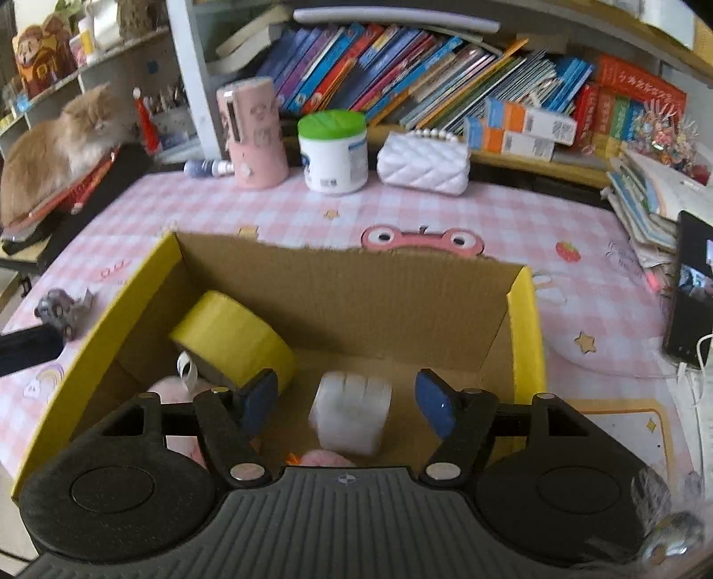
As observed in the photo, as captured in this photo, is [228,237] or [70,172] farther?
[70,172]

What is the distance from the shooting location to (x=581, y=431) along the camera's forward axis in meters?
0.064

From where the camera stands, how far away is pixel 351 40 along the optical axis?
0.405 metres

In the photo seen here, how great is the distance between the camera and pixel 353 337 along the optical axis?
239 millimetres

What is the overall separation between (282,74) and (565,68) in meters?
0.471

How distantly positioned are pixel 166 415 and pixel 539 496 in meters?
0.091

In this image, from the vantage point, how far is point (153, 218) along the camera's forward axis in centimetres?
45.0

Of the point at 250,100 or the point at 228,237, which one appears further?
the point at 250,100

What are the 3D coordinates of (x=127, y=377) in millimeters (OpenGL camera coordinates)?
(-139, -52, -176)

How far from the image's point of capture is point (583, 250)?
13.12 inches

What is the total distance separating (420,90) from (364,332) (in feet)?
1.388

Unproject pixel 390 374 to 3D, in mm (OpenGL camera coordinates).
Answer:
(35, -60, -247)

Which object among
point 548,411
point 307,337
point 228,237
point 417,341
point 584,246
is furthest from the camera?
point 584,246

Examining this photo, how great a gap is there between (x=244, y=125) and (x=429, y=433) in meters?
0.414

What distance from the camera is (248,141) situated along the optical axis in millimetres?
406

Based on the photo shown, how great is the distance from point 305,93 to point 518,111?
0.341m

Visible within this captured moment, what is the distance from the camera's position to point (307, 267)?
201 millimetres

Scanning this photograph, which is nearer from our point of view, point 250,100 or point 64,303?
point 64,303

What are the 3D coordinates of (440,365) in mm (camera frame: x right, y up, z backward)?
(73, -53, -243)

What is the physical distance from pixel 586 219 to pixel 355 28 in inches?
17.61

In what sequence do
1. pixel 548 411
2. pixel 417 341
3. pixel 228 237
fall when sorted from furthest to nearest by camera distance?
pixel 417 341, pixel 228 237, pixel 548 411

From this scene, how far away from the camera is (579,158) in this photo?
1.349ft

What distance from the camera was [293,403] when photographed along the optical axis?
23.5 cm
